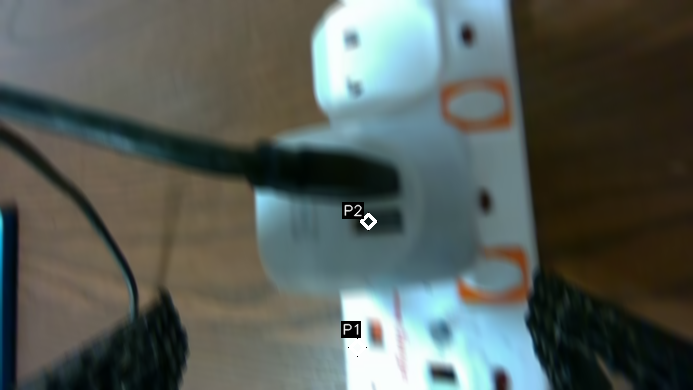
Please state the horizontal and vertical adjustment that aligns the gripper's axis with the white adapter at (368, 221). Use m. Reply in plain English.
The gripper is lined up with the white adapter at (368, 221) once it moves 0.007 metres to the right and 0.027 metres up.
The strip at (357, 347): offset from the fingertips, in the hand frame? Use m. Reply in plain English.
The fingertips will meet the strip at (357, 347) after a gripper-frame move of 0.005 metres to the right, 0.033 metres down and 0.021 metres forward.
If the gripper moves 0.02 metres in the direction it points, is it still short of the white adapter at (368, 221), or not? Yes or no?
No
